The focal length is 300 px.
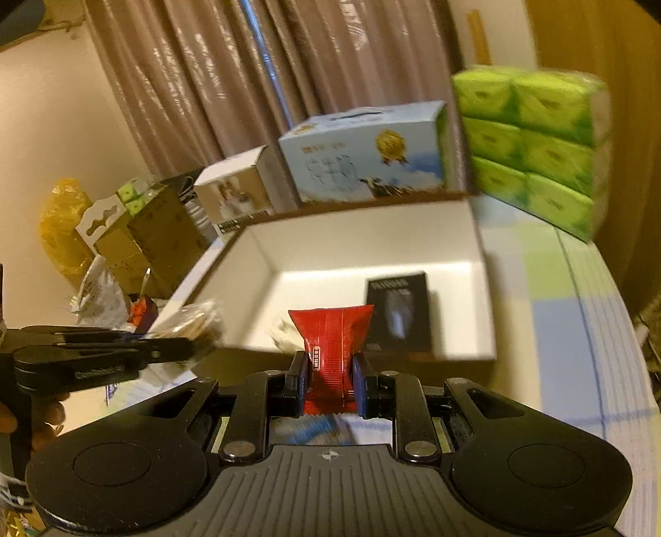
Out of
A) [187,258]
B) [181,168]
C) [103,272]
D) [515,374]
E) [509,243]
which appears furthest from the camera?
[181,168]

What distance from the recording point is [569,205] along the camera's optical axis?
0.360m

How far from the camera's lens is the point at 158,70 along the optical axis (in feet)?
3.780

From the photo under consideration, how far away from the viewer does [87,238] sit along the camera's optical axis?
1.112m

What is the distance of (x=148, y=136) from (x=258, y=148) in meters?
1.518

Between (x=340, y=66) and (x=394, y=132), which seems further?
(x=340, y=66)

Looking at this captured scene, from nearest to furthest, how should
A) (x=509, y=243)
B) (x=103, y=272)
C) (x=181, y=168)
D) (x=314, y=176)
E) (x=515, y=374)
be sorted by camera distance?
(x=515, y=374)
(x=509, y=243)
(x=314, y=176)
(x=103, y=272)
(x=181, y=168)

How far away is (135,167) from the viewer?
161.1cm

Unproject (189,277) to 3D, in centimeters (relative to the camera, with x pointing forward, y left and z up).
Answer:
(63.5, 31.1, 1.7)

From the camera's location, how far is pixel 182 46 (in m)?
1.043

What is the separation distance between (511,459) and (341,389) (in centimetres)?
8.3

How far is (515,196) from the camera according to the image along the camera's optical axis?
1.519 ft

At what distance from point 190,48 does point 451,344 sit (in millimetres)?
1635

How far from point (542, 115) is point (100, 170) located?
2.045 m

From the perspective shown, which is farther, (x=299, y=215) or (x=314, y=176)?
(x=314, y=176)

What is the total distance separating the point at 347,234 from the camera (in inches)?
17.53

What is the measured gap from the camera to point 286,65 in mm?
1088

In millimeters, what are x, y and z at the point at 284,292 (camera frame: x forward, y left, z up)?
(500, 75, -11)

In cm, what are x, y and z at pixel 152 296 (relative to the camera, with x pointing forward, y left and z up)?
(115.3, 75.0, -4.6)

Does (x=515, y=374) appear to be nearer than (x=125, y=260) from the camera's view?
Yes

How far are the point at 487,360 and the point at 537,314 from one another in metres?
0.199

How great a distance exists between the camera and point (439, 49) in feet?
3.001

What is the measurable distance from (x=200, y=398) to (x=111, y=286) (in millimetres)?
1244
